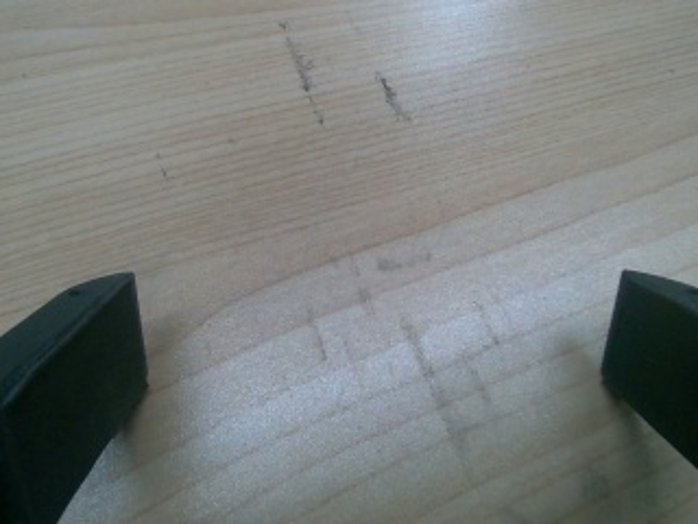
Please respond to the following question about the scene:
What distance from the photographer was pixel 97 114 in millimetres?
125

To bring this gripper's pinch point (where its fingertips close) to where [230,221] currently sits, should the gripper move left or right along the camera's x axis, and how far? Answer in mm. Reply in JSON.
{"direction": "left", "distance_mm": 32}

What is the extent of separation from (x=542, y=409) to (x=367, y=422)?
1.38 inches

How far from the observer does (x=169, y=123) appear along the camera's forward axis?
12.4 cm

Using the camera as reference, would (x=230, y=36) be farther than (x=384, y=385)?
Yes

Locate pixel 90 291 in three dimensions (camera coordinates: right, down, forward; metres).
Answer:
(-0.042, 0.005, 0.074)

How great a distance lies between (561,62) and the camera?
0.457ft

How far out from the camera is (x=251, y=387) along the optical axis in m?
0.095

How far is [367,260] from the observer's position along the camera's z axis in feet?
0.358

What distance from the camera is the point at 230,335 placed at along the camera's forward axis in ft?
0.328

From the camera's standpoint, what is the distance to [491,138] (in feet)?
0.413

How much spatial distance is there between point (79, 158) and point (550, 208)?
0.392 ft

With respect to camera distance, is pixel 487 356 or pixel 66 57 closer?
pixel 487 356

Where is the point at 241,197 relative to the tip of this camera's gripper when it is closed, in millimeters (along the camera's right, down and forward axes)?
(-30, -23, 1)

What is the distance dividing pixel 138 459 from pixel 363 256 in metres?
0.062

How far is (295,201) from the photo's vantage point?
0.115 m

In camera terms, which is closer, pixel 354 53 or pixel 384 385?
pixel 384 385

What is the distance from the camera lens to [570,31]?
0.476 feet

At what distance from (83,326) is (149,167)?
64 mm

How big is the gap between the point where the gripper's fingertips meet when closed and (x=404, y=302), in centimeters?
1.2

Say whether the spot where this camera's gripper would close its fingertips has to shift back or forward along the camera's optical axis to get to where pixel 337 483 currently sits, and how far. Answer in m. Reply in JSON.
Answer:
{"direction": "back", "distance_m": 0.026}

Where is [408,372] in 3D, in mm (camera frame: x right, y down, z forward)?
(12, 23, 98)

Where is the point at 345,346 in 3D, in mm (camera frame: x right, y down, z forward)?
(-1, 18, 100)

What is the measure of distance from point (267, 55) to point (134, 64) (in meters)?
0.039

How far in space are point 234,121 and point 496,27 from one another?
0.277 ft
